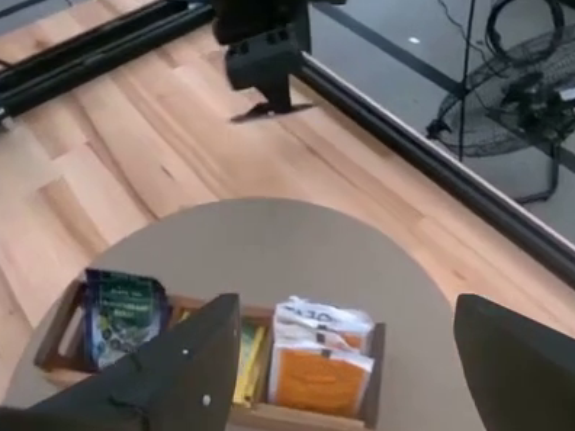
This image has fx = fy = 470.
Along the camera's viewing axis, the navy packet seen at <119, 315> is 362 mm out.
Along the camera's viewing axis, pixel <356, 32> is 2090 mm out.
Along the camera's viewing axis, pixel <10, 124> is 577 mm out.
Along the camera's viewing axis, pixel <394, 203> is 467 mm out.
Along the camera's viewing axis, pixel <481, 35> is 1996 mm out.
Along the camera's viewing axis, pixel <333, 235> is 449 mm out.
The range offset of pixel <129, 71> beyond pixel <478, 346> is 536 mm.
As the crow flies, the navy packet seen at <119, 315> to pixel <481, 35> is 2075 mm.
